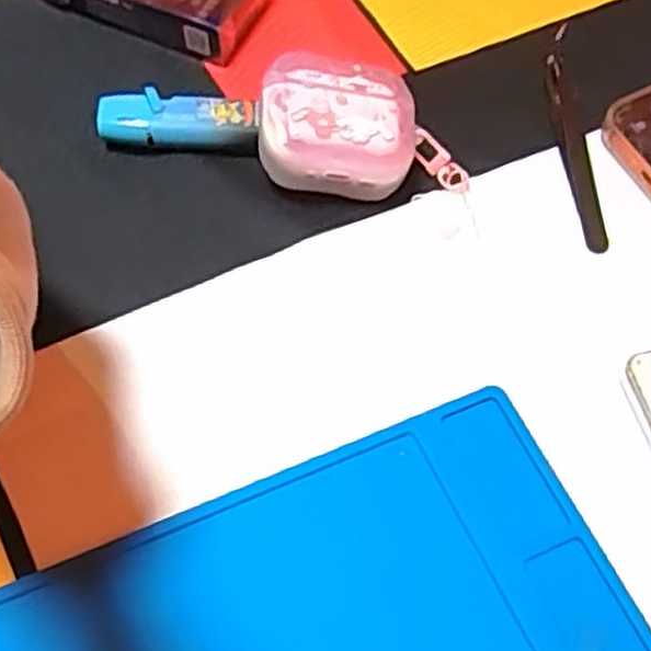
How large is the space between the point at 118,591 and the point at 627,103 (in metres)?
0.31

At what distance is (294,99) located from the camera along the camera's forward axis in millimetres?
342

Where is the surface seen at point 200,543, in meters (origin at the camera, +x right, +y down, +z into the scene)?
(-0.046, 0.079, 0.267)

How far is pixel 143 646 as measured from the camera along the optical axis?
24.7cm

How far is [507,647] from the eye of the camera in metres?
0.25

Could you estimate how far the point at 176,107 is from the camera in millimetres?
368

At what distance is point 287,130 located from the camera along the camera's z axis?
0.34 meters

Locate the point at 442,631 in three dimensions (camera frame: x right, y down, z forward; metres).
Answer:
(0.041, 0.108, 0.252)

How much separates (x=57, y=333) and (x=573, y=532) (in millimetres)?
216

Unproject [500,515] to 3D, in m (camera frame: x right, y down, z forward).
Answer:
(0.065, 0.072, 0.276)

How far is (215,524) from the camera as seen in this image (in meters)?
0.27

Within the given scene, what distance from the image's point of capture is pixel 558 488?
28.0 centimetres

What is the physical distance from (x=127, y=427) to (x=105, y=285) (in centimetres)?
6.6

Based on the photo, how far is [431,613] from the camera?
10.09 inches

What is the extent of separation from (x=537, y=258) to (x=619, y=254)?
0.04 meters

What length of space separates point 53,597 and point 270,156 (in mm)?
196

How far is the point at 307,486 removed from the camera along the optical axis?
0.28 m
